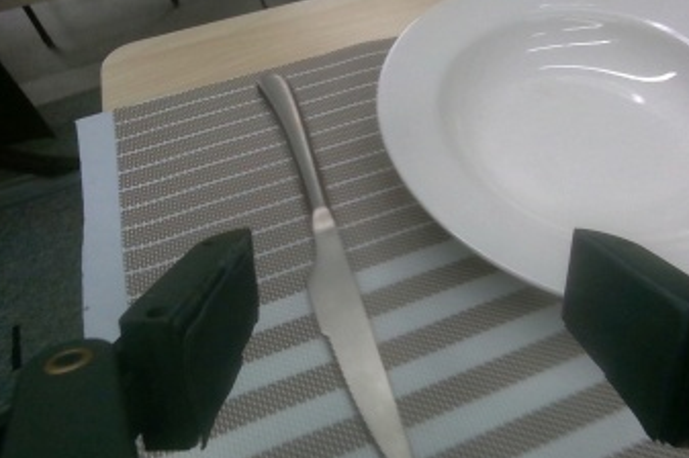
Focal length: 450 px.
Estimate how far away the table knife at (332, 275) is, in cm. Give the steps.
Real size ≈ 2.0 cm
Endpoints: (307, 284), (350, 270)
Size in pixels = √((350 - 307)² + (284 - 270)²) = 45 px
Depth = focal length × real size / size in pixels = 450 × 2.0 / 45 = 20.0 cm
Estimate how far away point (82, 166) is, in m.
0.238
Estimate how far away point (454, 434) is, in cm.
16.3
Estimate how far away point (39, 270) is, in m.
0.904
